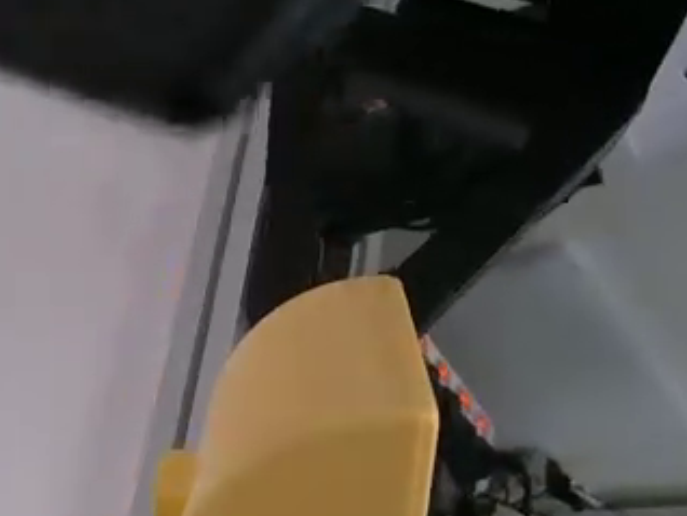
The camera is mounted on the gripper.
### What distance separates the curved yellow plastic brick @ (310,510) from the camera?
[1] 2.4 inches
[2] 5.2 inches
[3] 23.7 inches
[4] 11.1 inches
1

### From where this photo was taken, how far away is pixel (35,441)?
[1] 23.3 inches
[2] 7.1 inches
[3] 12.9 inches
3

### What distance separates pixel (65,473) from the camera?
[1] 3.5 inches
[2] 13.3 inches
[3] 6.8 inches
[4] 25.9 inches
2

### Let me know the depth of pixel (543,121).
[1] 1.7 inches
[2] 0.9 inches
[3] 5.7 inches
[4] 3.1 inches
3

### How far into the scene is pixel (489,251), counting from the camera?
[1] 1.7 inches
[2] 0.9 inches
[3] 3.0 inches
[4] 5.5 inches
4

